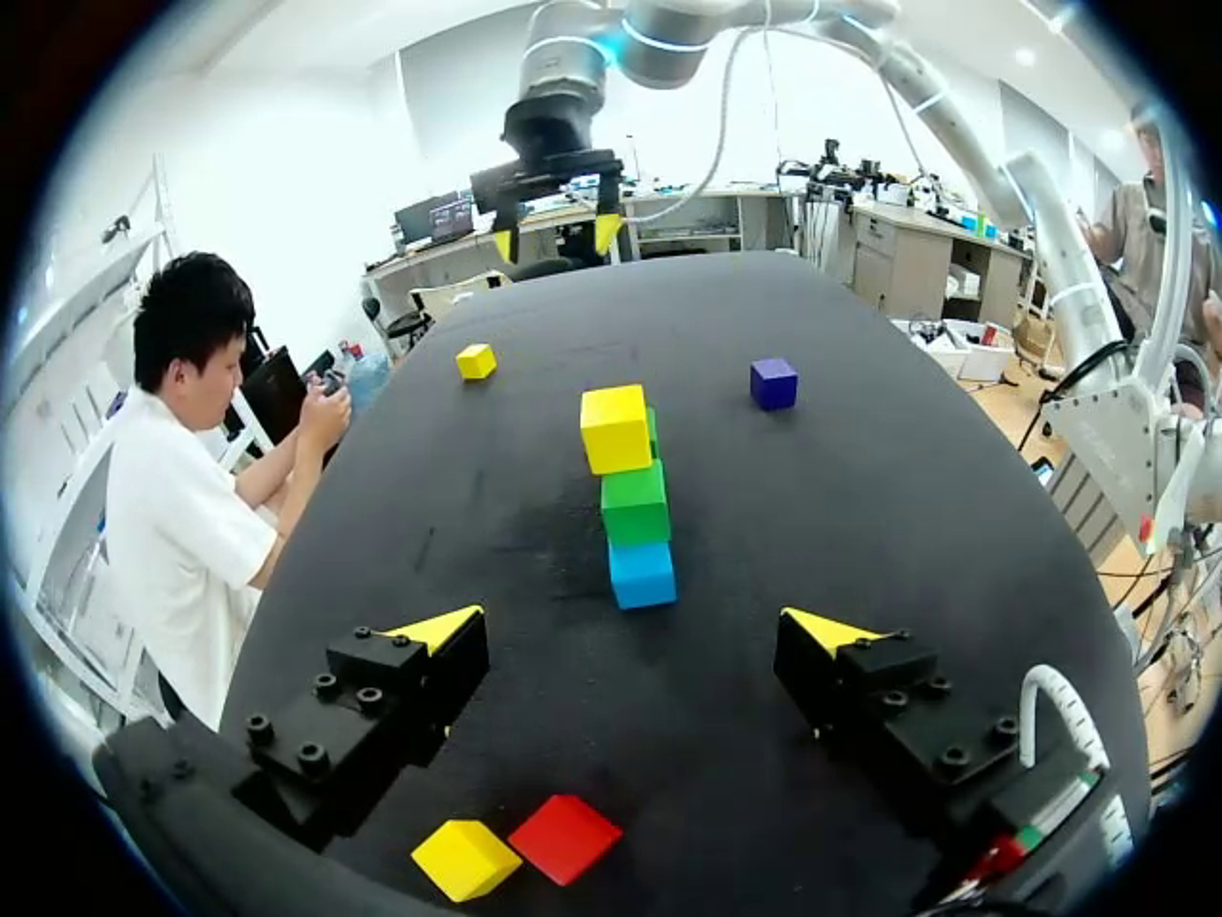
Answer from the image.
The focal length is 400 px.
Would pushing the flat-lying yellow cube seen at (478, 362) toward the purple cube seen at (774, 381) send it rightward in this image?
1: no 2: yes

2

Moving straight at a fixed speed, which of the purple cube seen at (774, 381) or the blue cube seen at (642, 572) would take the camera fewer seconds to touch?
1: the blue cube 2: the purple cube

1

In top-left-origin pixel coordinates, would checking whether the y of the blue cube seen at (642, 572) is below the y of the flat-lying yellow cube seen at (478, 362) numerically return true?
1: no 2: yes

1

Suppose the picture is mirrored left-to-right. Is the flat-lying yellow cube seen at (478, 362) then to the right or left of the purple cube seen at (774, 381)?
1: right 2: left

1

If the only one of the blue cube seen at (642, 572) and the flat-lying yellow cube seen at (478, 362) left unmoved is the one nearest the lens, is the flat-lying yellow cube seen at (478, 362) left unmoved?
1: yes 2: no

2

